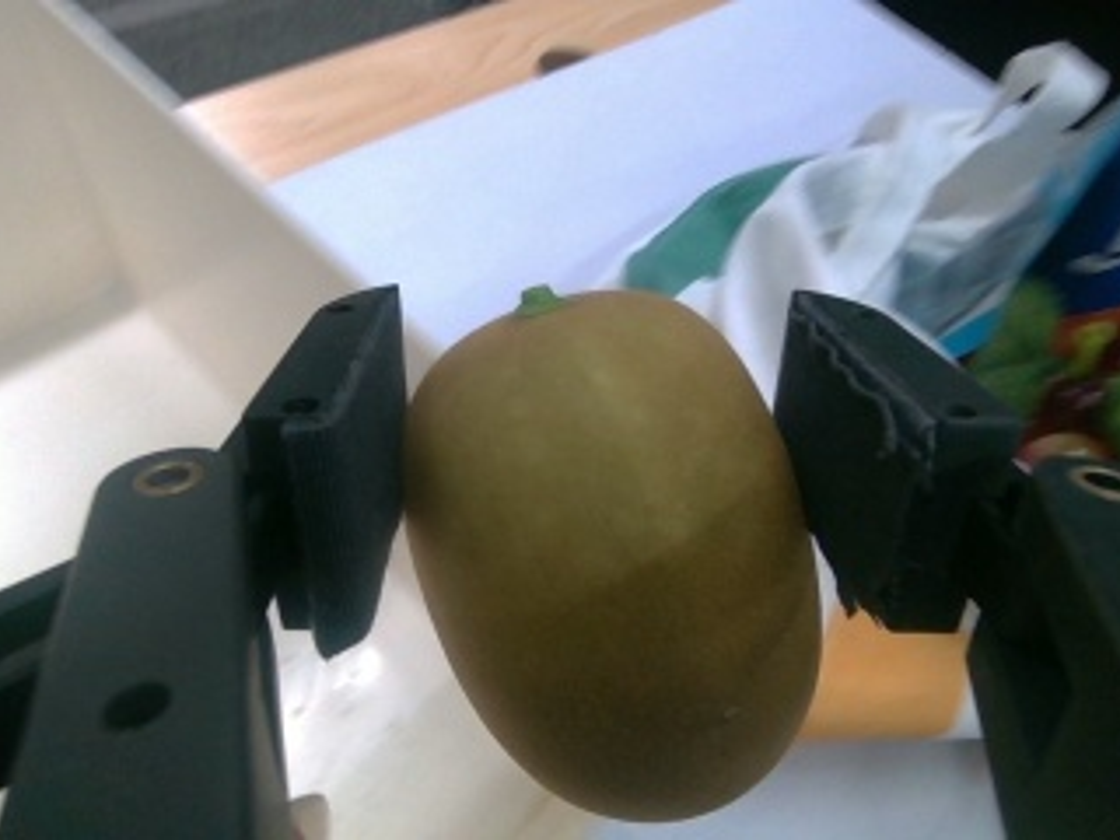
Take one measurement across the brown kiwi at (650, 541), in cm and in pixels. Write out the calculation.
True size ≈ 5.1 cm
Edge pixels: (429, 605), (796, 500)
Size in the image = √((796 - 429)² + (605 - 500)²) = 382 px
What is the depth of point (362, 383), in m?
0.088
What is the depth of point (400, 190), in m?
0.385
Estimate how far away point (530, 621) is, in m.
0.092
